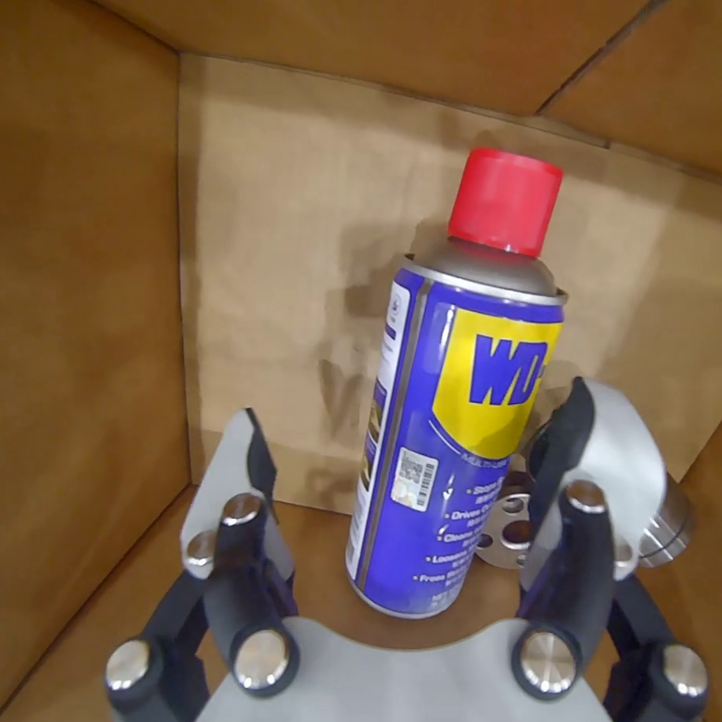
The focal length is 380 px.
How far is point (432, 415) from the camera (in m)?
0.129
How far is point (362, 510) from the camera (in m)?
0.165
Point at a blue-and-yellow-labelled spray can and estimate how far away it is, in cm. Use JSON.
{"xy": [474, 319], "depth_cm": 11.3}
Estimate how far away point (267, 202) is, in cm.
15.9
